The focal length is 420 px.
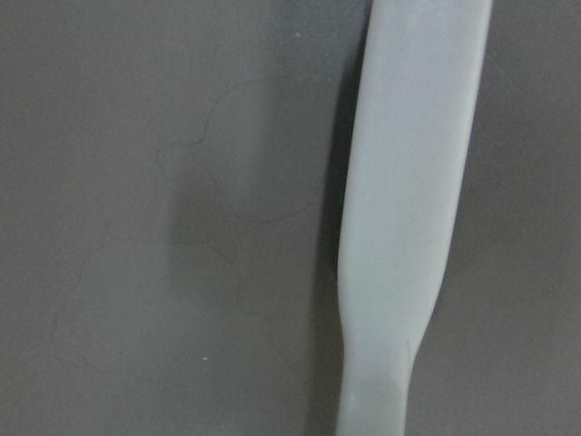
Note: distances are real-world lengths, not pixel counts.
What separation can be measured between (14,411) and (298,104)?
21.9 cm

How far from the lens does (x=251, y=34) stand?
0.639 ft

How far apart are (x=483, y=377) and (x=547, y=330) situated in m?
0.04

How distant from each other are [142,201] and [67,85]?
0.214 feet

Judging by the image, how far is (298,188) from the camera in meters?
0.20

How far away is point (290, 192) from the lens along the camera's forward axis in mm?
202

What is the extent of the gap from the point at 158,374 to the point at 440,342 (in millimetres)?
144

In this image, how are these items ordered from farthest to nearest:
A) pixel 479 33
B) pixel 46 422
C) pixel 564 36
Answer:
1. pixel 46 422
2. pixel 564 36
3. pixel 479 33

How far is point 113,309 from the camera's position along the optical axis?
21.3cm

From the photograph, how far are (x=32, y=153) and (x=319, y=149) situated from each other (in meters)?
0.14

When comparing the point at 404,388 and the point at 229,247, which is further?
the point at 229,247

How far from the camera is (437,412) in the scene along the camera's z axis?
0.21 m

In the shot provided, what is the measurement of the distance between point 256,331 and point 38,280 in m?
0.11

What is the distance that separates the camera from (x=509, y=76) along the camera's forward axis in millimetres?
192

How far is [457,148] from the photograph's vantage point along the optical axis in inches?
5.69

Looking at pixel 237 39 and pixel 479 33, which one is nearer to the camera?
pixel 479 33

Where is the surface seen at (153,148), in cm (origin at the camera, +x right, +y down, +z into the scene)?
(-6.7, -3.3, 20.3)

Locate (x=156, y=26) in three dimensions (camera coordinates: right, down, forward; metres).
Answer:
(-0.063, -0.089, 0.196)

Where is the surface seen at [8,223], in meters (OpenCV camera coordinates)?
(-0.143, 0.004, 0.211)

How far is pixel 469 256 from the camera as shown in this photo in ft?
0.66

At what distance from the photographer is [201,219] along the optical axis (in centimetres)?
20.6

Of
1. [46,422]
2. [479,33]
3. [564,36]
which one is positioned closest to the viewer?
[479,33]
